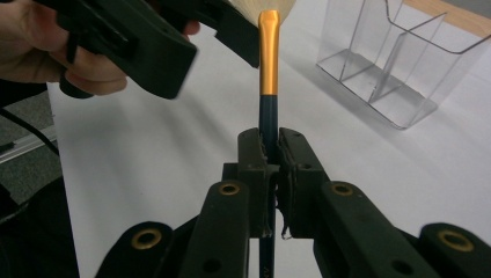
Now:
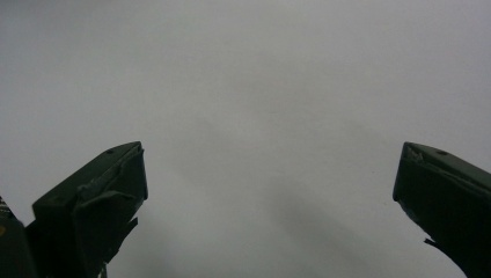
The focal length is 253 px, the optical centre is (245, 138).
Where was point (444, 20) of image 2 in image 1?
out of view
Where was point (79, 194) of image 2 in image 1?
on the gripper
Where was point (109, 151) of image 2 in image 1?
on the gripper
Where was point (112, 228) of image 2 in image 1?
on the gripper
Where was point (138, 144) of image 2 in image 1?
on the gripper
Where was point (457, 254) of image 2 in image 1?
on the gripper
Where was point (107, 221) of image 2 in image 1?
on the gripper
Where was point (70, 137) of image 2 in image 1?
out of view
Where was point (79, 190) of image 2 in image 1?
on the gripper
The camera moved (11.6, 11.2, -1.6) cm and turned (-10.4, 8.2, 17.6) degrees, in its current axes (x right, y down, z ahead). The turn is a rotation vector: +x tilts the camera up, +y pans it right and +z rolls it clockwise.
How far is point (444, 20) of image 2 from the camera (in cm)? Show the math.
Match in image 1: out of view, so can't triangulate
Depth by eye ≈ 20.1 cm
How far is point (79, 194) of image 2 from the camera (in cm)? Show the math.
Match in image 1: it moves with the camera, so can't triangulate
Depth by eye ≈ 5.8 cm
